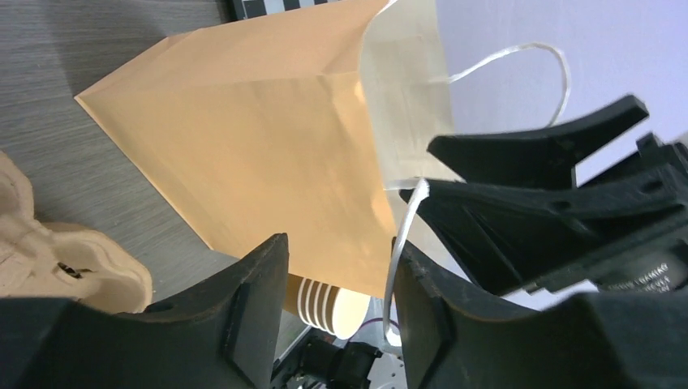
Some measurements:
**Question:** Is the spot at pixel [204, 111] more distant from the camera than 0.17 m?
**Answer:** Yep.

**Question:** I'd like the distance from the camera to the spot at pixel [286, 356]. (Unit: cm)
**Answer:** 57.1 cm.

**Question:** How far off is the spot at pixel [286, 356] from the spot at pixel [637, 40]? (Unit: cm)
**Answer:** 69.0 cm.

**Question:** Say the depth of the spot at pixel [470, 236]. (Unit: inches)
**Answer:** 7.6 in.

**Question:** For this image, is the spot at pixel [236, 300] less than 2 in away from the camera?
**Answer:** Nope.

